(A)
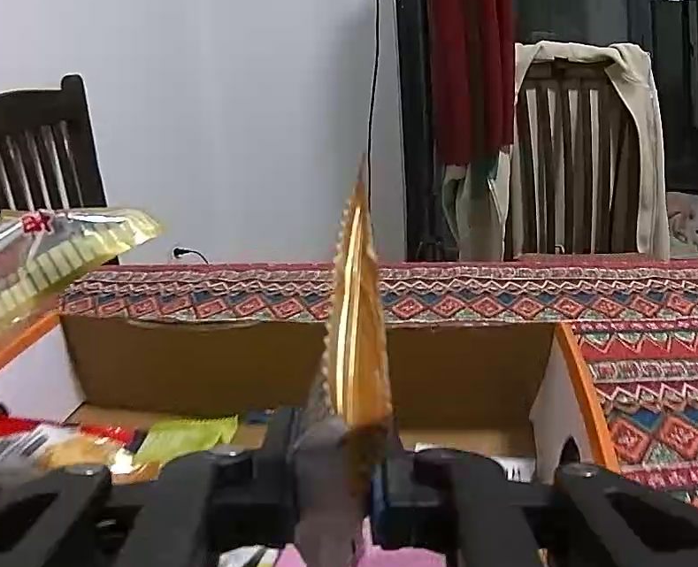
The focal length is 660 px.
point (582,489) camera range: 8 centimeters
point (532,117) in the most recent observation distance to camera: 155 centimeters
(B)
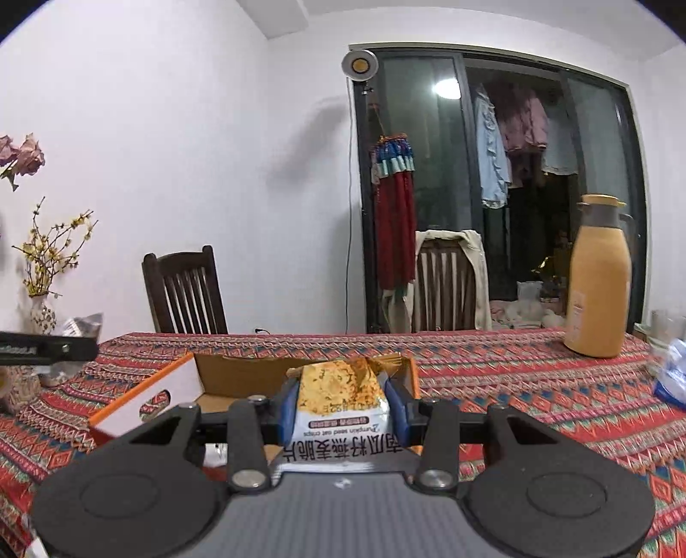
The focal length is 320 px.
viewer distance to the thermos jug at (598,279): 45 centimeters
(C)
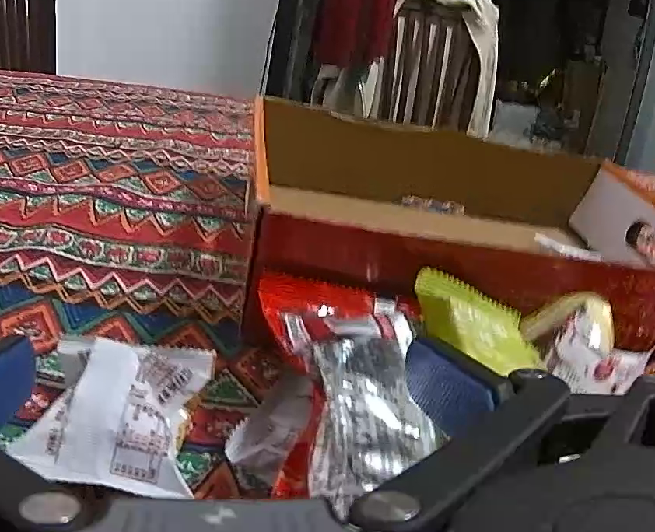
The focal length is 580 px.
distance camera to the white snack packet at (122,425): 18 centimeters
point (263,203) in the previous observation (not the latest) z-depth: 191 centimeters
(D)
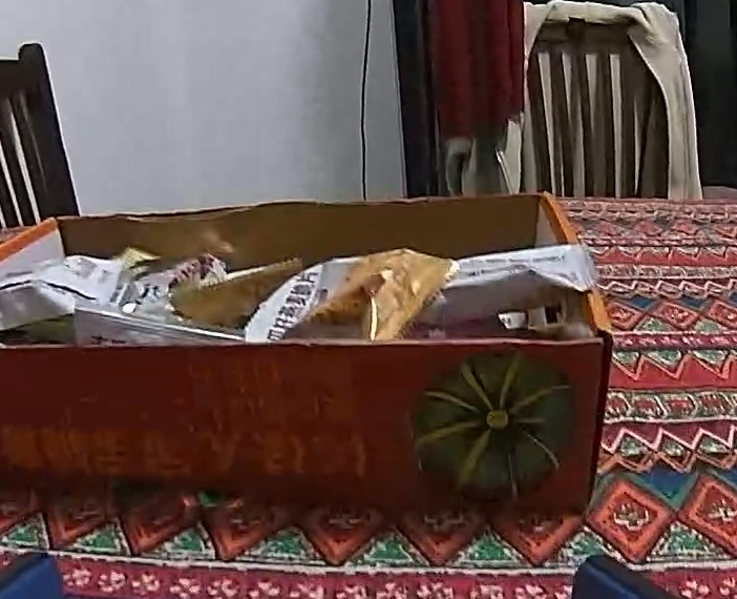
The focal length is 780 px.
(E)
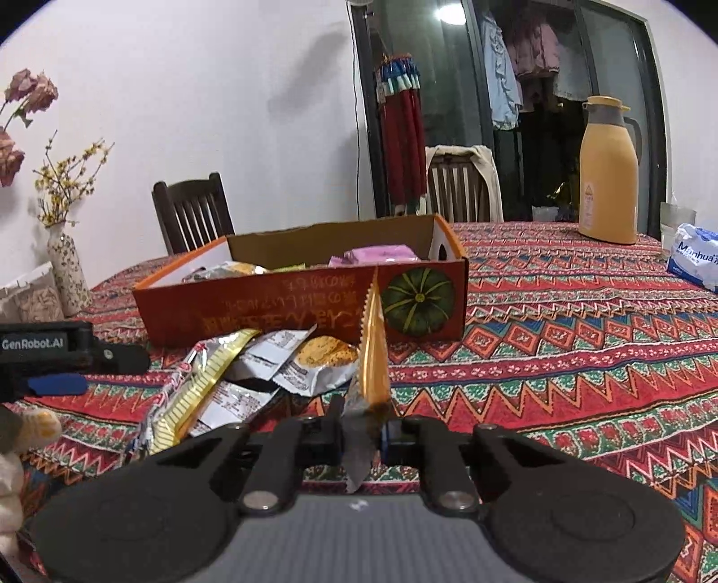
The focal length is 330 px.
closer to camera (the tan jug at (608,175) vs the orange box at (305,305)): The orange box
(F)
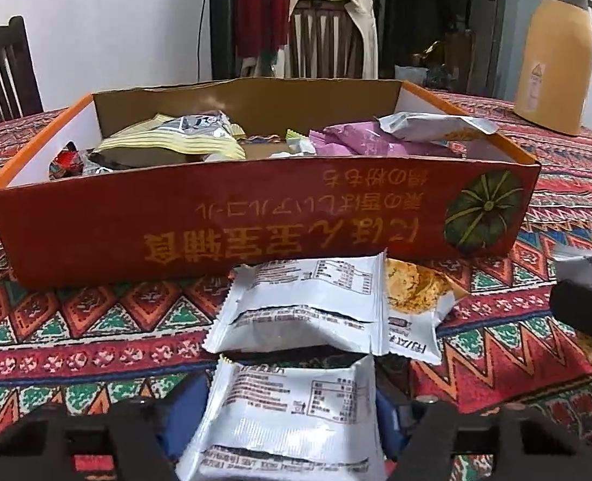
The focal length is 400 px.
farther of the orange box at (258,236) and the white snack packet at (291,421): The orange box
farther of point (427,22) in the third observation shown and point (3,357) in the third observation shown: Point (427,22) in the third observation shown
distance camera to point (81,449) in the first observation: 29 centimeters
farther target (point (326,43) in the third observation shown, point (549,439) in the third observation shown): Point (326,43) in the third observation shown
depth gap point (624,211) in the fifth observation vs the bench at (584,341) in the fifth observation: 24 centimeters
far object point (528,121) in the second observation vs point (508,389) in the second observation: Point (528,121) in the second observation
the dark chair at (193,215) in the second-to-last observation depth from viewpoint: 106 centimeters
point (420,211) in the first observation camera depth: 193 centimeters
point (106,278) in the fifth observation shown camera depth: 70 centimeters
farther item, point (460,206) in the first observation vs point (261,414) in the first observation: Point (460,206) in the first observation
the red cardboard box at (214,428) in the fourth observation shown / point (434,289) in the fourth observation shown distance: 10 centimeters
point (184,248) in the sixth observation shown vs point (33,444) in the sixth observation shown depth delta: 14 centimeters
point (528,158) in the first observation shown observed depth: 157 centimeters
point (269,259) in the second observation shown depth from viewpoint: 201 centimeters
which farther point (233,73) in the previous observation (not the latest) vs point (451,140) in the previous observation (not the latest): Point (451,140) in the previous observation (not the latest)
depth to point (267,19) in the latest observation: 139 centimeters
